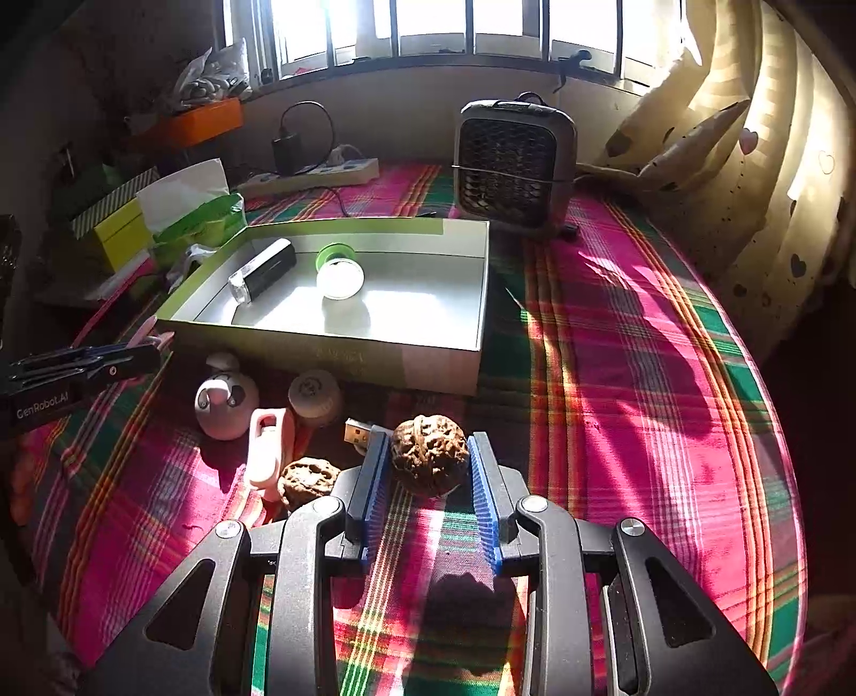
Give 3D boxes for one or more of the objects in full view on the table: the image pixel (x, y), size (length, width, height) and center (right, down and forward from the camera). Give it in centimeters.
white round cap: [315, 396]; [2.7, 2.5, 1.8]; [-5.9, 2.8, 16.6] cm

